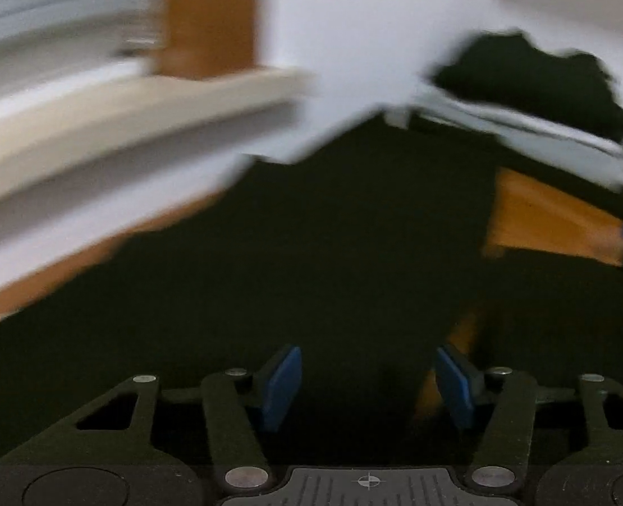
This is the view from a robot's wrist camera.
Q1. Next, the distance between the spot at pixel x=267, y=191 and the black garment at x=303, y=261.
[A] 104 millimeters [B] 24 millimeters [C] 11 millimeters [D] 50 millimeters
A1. A

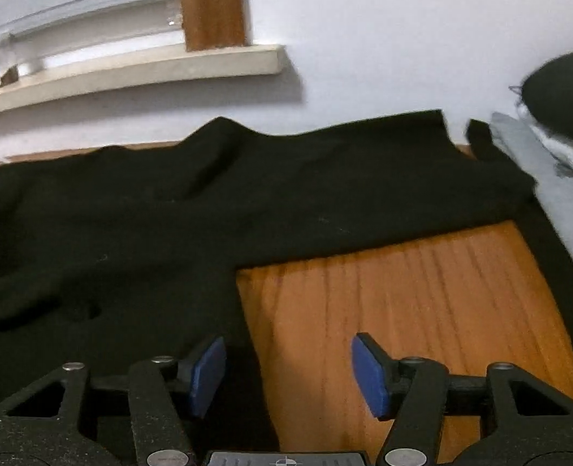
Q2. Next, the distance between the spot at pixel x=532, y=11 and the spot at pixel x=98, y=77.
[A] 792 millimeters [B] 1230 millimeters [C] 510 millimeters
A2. C

